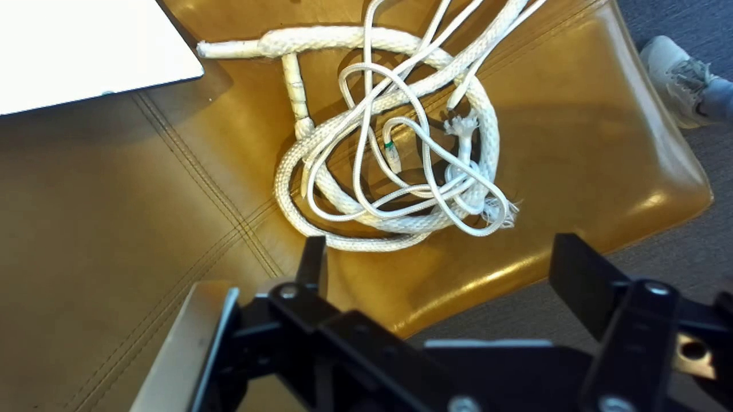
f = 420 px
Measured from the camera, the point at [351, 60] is 0.382 meters away.
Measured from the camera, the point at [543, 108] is 0.395 meters away.
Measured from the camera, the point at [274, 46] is 0.367 meters away.
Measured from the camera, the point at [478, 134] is 0.402 meters away.
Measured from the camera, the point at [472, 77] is 0.380 meters away.
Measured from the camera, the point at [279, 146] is 0.416 meters away.
